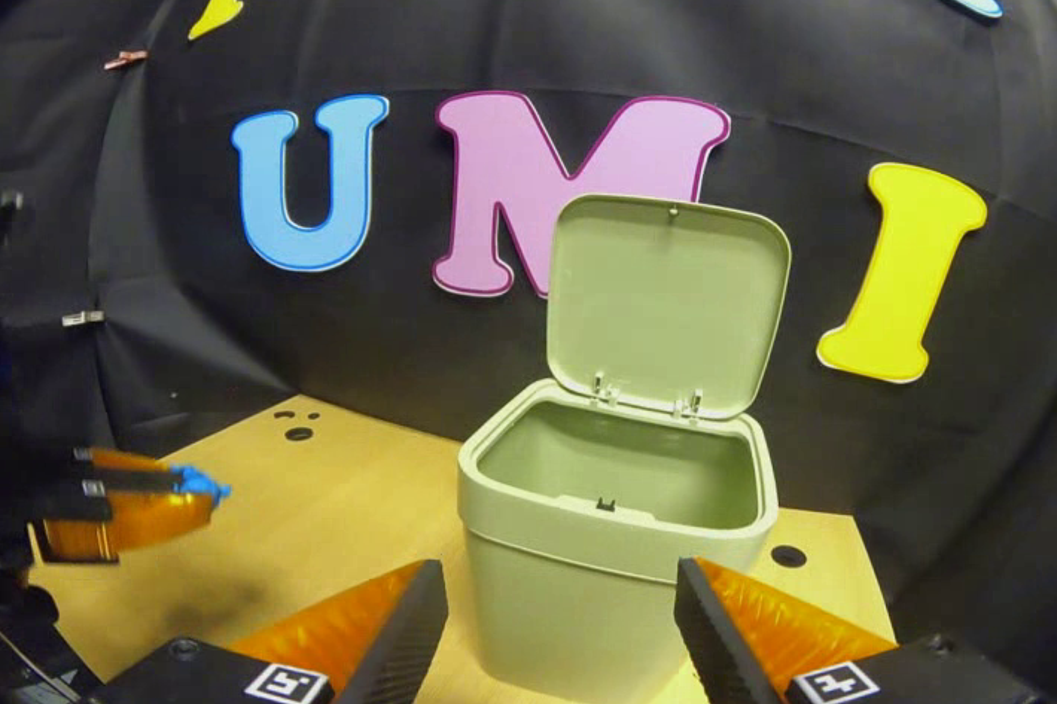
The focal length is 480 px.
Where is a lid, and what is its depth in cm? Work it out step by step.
Location: (669, 265)
Edge pixels: (549, 284), (777, 323)
Apparent span = sqrt((777 - 549)^2 + (323 - 284)^2) = 231 px
True span ≈ 18.8 cm
Depth = focal length * true span / apparent span = 480 * 18.8 / 231 = 39.1 cm
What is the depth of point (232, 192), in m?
0.607
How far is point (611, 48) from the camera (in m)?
0.424
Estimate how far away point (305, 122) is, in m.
0.530
